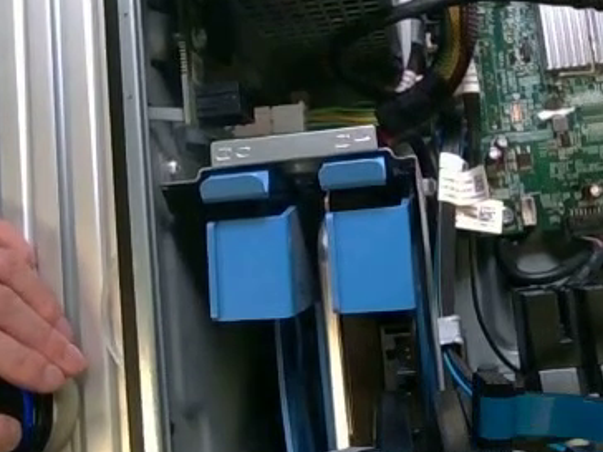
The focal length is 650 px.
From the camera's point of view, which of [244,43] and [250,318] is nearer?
[250,318]

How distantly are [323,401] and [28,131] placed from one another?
259mm

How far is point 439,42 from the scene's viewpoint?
0.754 feet

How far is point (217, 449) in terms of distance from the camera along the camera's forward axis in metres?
0.207

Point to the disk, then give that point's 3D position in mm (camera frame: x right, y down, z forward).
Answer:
[371,242], at (18, 4, 167)

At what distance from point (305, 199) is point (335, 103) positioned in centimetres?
13.2

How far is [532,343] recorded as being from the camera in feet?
0.715

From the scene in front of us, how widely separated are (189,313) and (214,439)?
4.4 centimetres

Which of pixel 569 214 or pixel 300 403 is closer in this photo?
pixel 300 403

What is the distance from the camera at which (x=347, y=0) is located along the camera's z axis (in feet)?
0.692

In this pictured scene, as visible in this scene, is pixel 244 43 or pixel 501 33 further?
pixel 501 33

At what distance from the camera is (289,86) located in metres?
0.288

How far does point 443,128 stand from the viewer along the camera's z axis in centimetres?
25.4

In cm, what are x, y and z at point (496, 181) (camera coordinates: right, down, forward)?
(9.0, -2.0, 29.2)

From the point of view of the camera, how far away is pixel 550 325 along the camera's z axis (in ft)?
0.711

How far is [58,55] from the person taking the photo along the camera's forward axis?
366mm

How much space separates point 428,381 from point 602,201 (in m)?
0.160

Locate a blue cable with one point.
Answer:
(554,413)

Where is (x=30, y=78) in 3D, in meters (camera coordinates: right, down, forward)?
(-0.148, -0.082, 0.368)
